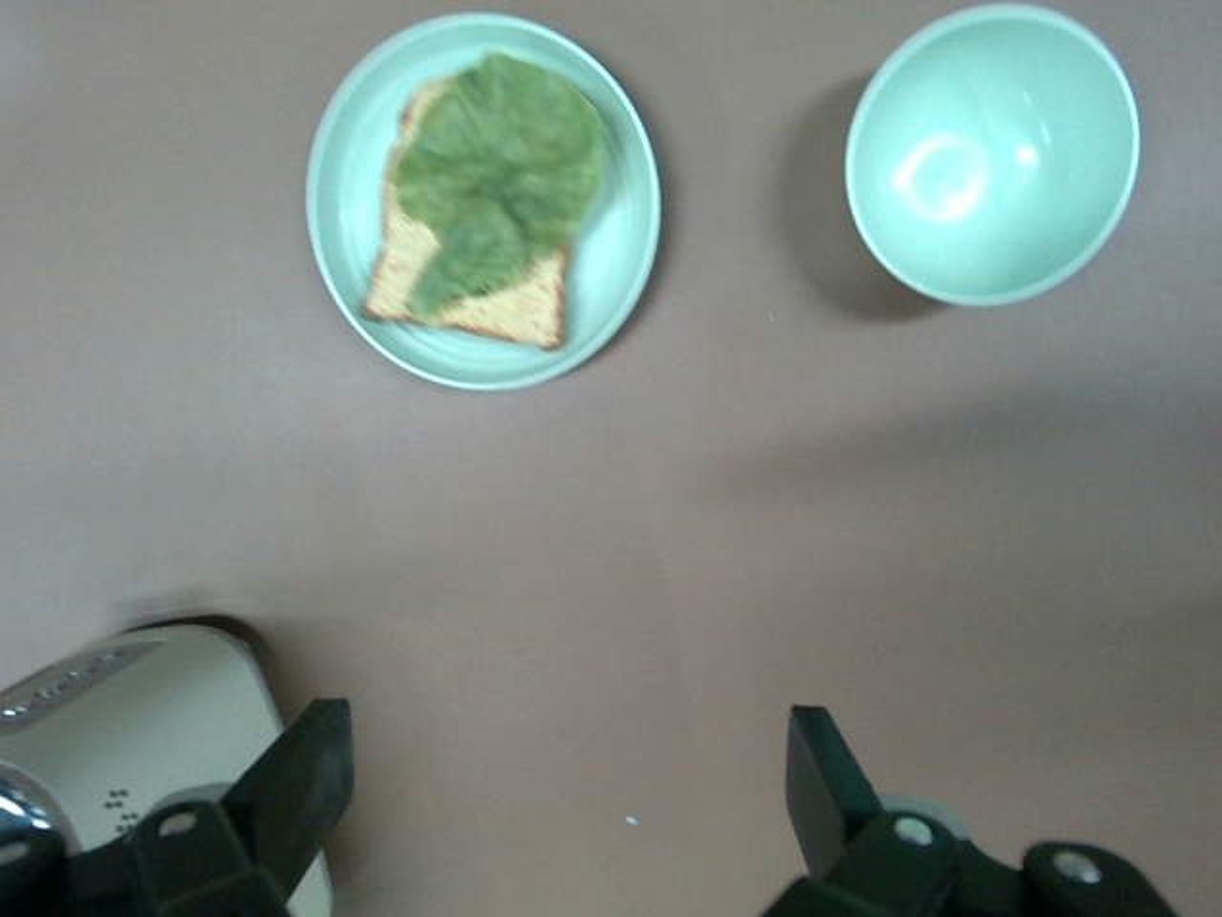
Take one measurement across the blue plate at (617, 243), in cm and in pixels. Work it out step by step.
Physical span: about 19.9 cm
Opposite edges: (308, 201), (659, 201)
Span in pixels = 659 - 308 = 351 px
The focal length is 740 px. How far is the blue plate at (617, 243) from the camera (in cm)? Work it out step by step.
Depth = focal length * physical span / span in pixels = 740 * 19.9 / 351 = 42.0 cm
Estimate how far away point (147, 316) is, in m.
0.464
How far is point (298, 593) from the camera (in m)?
0.491
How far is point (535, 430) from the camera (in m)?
0.454
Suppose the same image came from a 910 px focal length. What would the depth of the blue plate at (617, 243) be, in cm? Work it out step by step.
Depth = focal length * physical span / span in pixels = 910 * 19.9 / 351 = 51.6 cm
